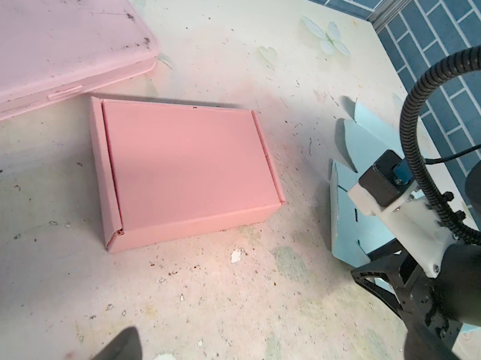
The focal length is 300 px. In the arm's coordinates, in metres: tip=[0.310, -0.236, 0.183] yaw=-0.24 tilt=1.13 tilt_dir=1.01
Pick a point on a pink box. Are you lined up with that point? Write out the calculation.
Pink box: at (188, 179)
Where the gripper would land if lowered straight down: (131, 359)
Gap right in the image: about 0.007 m
Gap up in the image: about 0.118 m
Image right, in the arm's axes = (cos(yaw), sin(yaw)) = (cos(-0.24), sin(-0.24)) = (0.971, -0.238)
Image up, in the arm's axes = (-sin(yaw), cos(yaw)) = (0.238, 0.971)
Move = gap right * image right + gap up * image up = 0.007 * (0.971, -0.238) + 0.118 * (0.238, 0.971) = (0.035, 0.113) m
Goal = tip + move = (0.310, -0.236) + (0.035, 0.113) = (0.345, -0.123) m
Length of the move = sqrt(0.035^2 + 0.113^2) = 0.118 m
Lined up (within 0.02 m)? 0.118 >= 0.02, so no
